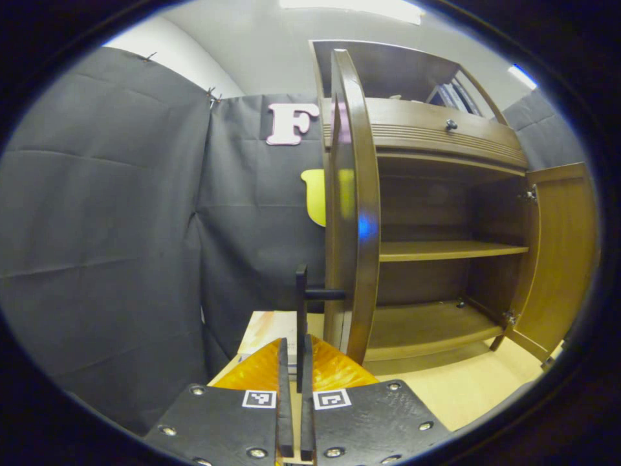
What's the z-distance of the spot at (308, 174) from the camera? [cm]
43.8 centimeters
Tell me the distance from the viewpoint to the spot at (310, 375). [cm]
7.3 centimeters
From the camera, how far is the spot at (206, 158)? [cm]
41.7 centimeters
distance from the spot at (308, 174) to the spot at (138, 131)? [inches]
15.1 inches
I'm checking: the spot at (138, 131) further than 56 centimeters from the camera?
no
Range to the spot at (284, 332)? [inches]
8.8 inches
